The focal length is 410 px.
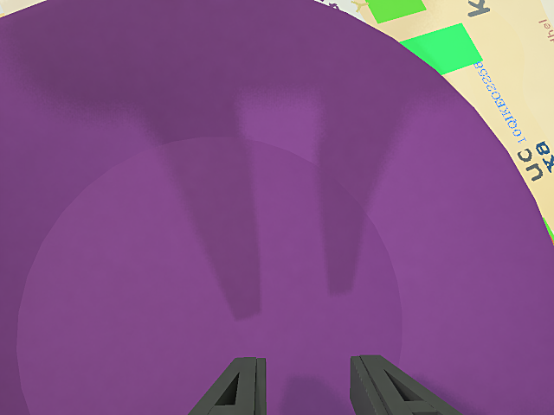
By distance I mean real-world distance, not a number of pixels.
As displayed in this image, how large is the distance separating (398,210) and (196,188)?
0.204ft

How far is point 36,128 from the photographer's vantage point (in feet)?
0.357

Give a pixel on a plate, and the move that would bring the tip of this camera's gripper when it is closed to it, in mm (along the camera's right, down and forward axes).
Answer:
[254,214], offset (-14, -38, 26)

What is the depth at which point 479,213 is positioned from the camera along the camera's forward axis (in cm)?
12.3

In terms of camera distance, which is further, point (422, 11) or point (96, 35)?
point (422, 11)

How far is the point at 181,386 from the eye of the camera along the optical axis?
10.8 cm

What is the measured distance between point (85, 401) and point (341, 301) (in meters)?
0.072

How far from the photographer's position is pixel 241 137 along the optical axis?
12.8cm

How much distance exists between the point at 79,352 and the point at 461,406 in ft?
0.337

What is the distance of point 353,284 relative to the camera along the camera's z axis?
12.4 cm

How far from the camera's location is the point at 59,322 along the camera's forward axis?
10.6 centimetres

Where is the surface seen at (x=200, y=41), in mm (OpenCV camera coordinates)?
(-22, -48, 120)

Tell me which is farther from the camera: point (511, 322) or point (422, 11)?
point (422, 11)

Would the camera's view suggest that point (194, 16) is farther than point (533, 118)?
No

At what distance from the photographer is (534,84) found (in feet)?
0.533

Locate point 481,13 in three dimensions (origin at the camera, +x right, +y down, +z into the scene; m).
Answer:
(0.083, -0.078, 0.166)

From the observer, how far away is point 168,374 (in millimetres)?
108

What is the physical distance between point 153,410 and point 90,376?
18 mm
